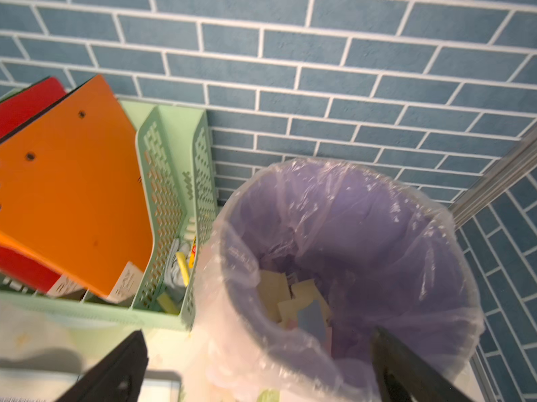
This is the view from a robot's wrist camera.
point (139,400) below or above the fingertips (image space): below
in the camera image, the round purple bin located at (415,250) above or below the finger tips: above
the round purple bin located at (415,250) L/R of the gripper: right
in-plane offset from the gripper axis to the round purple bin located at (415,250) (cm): 18.8 right and 7.1 down
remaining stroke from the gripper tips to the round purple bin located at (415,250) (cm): 14.7
